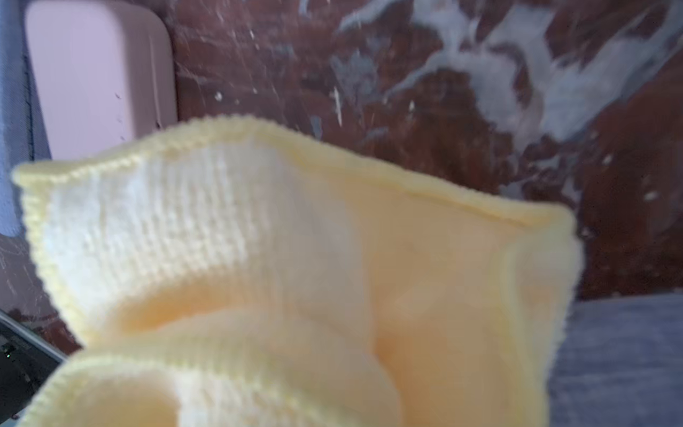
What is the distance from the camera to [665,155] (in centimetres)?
11.2

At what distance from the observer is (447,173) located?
134 mm

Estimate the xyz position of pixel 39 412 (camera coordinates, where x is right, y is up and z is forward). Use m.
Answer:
(-0.051, -0.031, 0.052)

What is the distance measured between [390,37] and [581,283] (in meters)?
0.099

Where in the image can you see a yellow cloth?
(269, 288)

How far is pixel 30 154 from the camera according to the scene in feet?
0.652

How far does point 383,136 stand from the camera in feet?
0.457

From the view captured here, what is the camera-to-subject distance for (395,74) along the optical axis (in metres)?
0.132

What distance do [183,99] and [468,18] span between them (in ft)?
0.409

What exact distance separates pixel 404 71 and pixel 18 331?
1.460ft

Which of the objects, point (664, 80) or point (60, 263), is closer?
point (60, 263)

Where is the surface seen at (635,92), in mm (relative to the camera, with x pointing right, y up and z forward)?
(78, 30, 111)

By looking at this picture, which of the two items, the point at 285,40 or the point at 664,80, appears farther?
the point at 285,40

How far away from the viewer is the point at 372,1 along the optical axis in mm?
129

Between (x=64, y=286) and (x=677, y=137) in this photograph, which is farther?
(x=677, y=137)

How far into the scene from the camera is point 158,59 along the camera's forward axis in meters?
0.156

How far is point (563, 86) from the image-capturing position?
0.381 feet

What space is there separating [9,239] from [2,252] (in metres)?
0.029
